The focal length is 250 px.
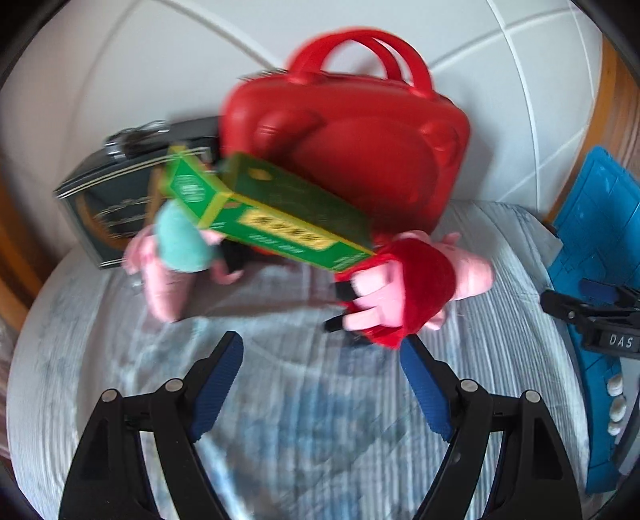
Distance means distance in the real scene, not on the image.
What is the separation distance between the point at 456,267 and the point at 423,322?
0.290 ft

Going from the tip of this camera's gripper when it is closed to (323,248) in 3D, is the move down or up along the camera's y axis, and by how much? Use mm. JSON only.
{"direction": "up", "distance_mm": 55}

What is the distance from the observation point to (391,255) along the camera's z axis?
20.9cm

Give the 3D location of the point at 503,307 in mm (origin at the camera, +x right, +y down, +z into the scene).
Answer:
(295, 57, 310)

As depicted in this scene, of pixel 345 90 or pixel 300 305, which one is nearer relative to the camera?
pixel 345 90

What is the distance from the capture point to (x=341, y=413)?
0.221m

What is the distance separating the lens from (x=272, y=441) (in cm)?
19.8

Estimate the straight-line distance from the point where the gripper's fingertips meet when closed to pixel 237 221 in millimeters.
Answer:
102

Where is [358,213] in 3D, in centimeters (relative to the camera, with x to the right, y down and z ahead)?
(3.9, -5.8, 24.4)

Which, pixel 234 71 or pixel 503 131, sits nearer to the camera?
pixel 234 71

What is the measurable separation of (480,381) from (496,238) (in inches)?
12.46

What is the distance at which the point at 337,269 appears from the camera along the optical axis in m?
0.252

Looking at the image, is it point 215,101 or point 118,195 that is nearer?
point 118,195

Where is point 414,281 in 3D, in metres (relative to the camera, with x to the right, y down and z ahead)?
(0.079, 0.009, 0.196)

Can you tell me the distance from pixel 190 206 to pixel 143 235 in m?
0.091

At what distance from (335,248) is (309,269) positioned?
0.406 feet

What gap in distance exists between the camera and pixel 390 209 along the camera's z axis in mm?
269

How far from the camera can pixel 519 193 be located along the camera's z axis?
0.511 metres

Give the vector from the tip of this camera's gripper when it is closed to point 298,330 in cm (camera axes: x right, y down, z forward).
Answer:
(-2.4, 3.4, 15.0)

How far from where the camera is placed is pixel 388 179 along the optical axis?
0.241 m

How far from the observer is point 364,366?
25.6 centimetres

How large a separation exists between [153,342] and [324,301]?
0.230 m

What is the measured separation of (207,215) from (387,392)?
0.243 meters

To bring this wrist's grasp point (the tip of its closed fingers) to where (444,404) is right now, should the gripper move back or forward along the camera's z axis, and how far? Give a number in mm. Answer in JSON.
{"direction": "back", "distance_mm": 66}

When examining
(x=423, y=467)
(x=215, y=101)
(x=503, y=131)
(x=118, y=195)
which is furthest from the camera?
(x=503, y=131)

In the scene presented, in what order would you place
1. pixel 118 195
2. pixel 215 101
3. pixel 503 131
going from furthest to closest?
pixel 503 131
pixel 215 101
pixel 118 195

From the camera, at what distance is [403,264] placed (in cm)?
19.7
